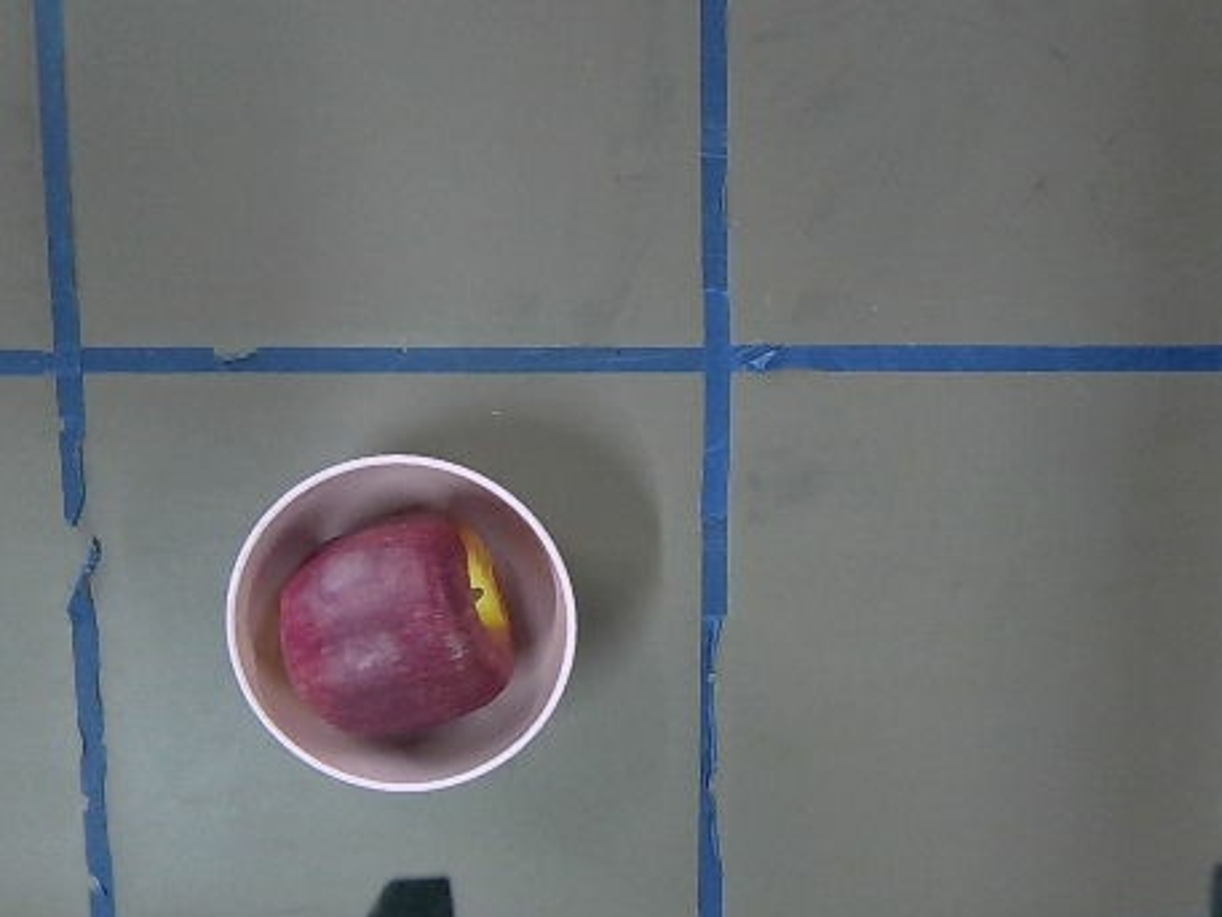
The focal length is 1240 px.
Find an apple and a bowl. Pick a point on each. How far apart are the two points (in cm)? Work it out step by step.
Apple: at (397, 634), depth ~ 42.6 cm
Bowl: at (348, 495), depth ~ 46.1 cm
Gap in the image plane ~ 5.4 cm
Depth gap = 46.1 - 42.6 = 3.5 cm
Distance = sqrt(gap in the image plane**2 + depth gap**2) = sqrt(5.4**2 + 3.5**2) = 6.4 cm
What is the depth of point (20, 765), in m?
0.484
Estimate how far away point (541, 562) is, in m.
0.463
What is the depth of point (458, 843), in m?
0.497
